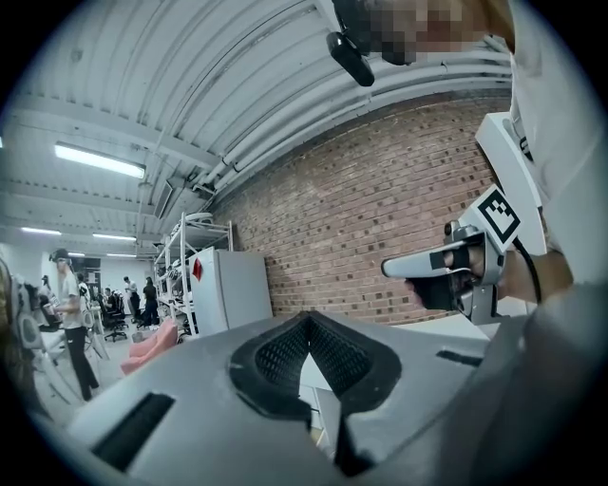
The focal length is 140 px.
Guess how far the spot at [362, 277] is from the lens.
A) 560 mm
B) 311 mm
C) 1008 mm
C
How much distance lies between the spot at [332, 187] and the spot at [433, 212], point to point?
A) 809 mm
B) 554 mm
A
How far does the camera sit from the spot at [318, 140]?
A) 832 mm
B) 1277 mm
B
